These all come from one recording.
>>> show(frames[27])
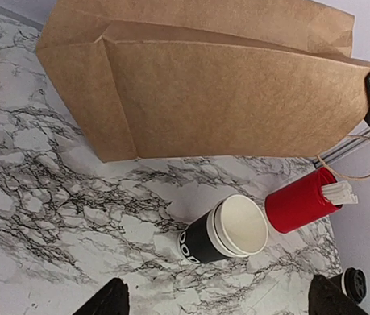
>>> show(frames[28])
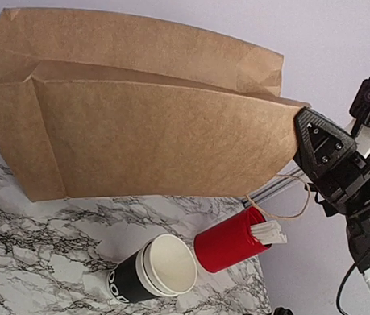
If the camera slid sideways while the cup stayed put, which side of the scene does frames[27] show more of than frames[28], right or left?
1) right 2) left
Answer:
2
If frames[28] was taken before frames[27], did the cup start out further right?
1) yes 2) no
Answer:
2
